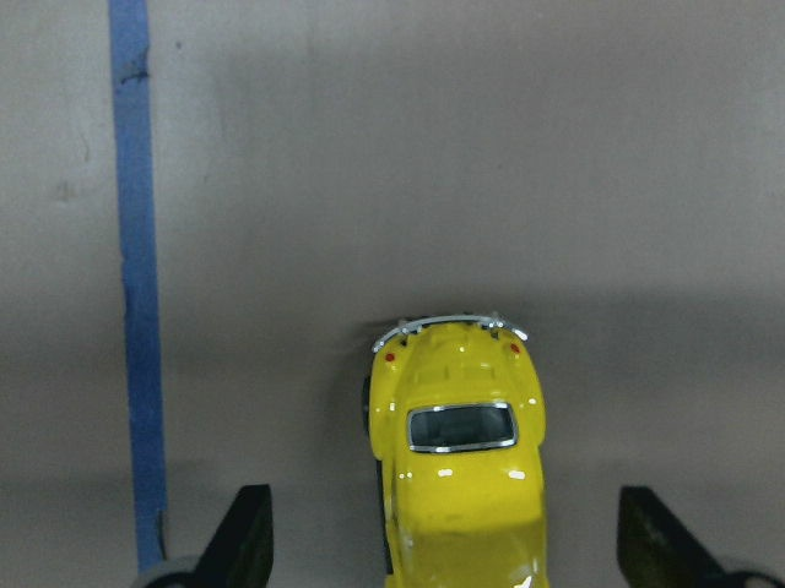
Query: how much sideways and how much vertical for the gripper to target the car
(in inches)
Result: right: 0.1; up: 1.3
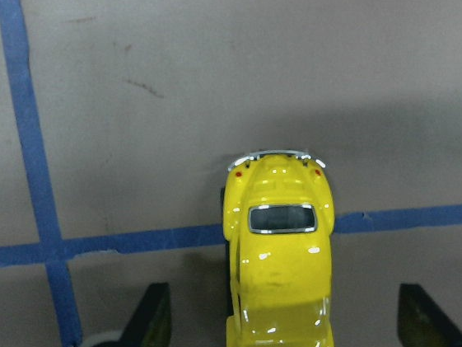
Query: how much sideways and how much vertical for the gripper to target the car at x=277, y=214
(in inches)
Result: left: 0.1; up: 1.4
